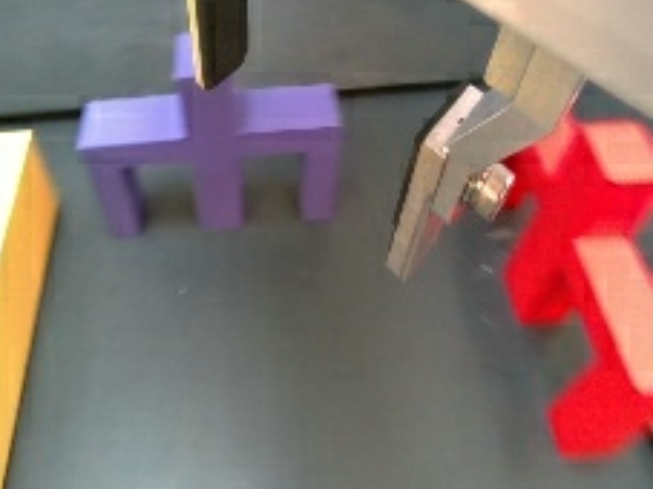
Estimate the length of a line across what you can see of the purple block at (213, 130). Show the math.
Real span ≈ 15.8 cm
Edge pixels: (78, 141), (342, 120)
Span in the image = √((342 - 78)² + (141 - 120)²) = 265 px
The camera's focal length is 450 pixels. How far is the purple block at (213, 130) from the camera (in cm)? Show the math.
Distance from the camera = focal length × real span / span in the image = 450 × 15.8 / 265 = 26.8 cm
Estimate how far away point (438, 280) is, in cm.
29.9
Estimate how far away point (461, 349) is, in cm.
27.5
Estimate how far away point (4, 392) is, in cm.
24.3
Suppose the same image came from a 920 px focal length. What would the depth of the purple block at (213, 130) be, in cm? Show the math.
Distance from the camera = focal length × real span / span in the image = 920 × 15.8 / 265 = 54.9 cm
